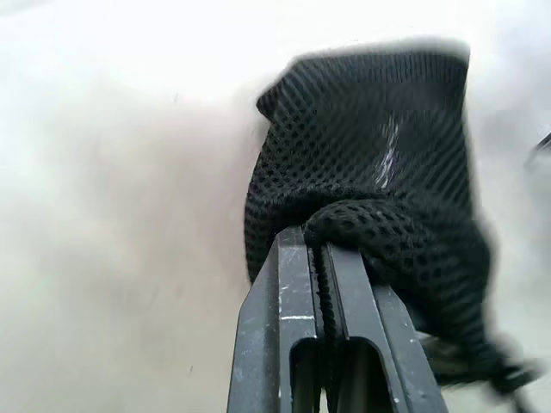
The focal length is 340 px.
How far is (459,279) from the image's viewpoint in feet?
0.27

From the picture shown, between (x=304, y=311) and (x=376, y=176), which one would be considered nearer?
(x=304, y=311)

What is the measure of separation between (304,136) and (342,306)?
7.5 cm

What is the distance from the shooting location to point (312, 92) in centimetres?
12.9

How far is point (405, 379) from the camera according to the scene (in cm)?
5.3

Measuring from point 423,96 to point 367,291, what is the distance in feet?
0.30

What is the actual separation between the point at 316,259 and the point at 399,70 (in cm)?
9.3

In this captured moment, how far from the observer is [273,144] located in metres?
0.13

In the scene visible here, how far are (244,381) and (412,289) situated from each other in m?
0.04

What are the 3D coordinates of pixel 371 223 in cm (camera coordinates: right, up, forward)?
(2.1, -0.3, 7.3)

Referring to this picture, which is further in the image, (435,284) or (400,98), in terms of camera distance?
(400,98)

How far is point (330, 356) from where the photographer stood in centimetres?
6.0

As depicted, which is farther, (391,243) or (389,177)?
(389,177)

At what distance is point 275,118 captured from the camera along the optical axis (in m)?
0.13

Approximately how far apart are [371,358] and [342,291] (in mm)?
13

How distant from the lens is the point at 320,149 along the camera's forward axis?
4.64 inches

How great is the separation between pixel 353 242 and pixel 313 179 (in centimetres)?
4.1

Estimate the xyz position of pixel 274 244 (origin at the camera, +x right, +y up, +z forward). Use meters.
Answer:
(0.000, -0.008, 0.079)

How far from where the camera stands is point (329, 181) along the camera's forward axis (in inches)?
4.12

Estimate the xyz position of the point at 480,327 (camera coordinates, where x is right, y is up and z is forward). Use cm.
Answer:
(5.0, -2.9, 8.2)

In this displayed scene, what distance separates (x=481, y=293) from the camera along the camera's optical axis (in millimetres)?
87
